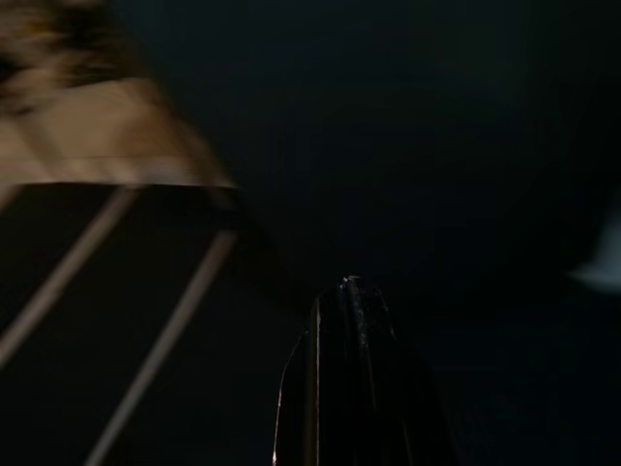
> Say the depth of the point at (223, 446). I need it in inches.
That's 31.1 inches.
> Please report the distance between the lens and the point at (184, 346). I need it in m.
Looks like 0.956 metres.
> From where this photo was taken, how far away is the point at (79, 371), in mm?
1013 millimetres, roughly.
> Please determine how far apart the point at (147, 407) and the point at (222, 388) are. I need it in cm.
Roughly 18.9 centimetres in a straight line.
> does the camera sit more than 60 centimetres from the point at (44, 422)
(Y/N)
Y
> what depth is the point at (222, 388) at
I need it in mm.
Depth: 858 millimetres.
